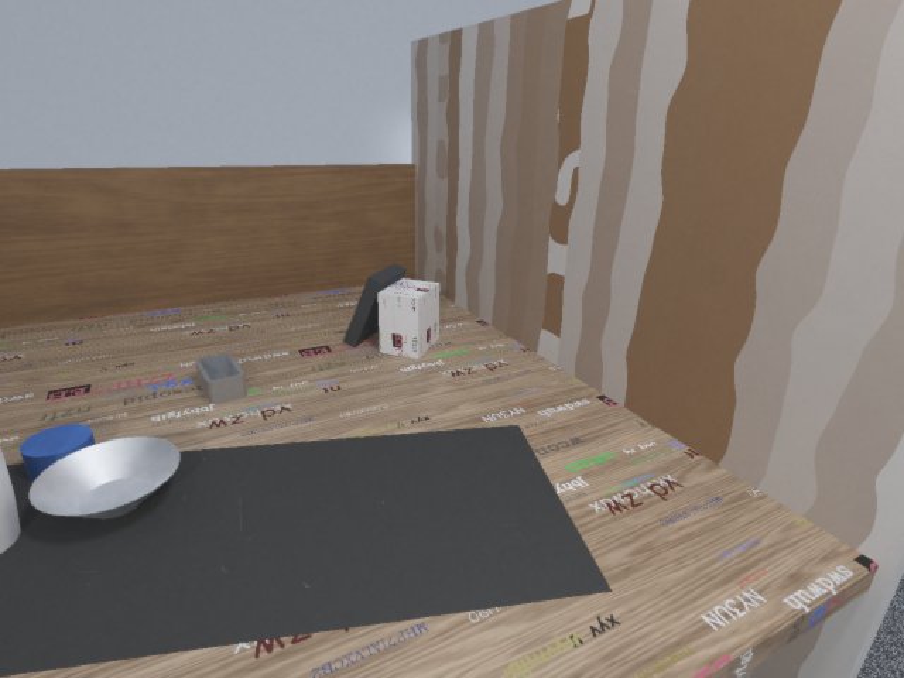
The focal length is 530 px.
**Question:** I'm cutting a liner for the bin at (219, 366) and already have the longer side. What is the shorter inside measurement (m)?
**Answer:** 0.03

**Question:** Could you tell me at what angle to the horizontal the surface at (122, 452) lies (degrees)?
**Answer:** 43

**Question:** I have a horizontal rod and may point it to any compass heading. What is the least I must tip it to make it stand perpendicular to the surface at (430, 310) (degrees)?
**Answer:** 0

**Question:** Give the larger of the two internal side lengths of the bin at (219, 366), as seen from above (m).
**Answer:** 0.07

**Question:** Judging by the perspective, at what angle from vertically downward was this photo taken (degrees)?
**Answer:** 68

